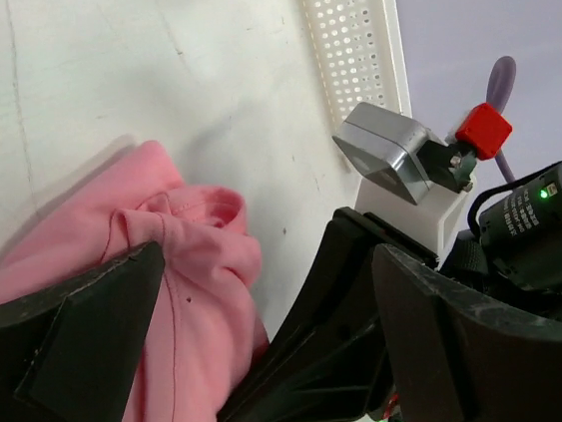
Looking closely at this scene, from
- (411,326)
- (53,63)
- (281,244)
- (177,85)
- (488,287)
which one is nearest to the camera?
(411,326)

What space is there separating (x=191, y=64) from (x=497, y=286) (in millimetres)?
218

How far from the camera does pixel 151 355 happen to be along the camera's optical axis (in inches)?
5.93

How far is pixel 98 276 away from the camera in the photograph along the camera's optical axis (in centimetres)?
10.4

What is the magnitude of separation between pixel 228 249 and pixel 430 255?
0.097 metres

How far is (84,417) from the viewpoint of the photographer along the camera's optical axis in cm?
9.5

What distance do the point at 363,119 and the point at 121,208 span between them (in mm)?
116

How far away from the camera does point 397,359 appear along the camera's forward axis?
0.118 meters

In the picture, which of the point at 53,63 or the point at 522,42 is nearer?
the point at 53,63

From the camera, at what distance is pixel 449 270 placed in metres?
0.221

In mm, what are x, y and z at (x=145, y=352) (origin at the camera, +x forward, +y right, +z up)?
(149, -52, -54)

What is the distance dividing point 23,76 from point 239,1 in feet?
0.596

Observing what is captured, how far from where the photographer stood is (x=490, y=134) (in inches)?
6.57

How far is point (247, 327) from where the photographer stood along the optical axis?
19.3 cm

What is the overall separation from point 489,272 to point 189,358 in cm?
17.8

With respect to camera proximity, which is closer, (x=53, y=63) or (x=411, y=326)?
(x=411, y=326)

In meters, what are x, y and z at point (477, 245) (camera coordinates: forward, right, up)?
(0.239, 0.120, -0.021)

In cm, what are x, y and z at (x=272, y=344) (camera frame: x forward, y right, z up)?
(20.5, -0.5, -7.0)

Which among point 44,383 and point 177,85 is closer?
point 44,383

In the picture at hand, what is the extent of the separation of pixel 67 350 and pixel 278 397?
13.1 cm

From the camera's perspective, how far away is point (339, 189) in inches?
18.50

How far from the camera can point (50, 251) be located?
12.1 centimetres

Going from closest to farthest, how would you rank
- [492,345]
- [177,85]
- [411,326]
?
[492,345]
[411,326]
[177,85]
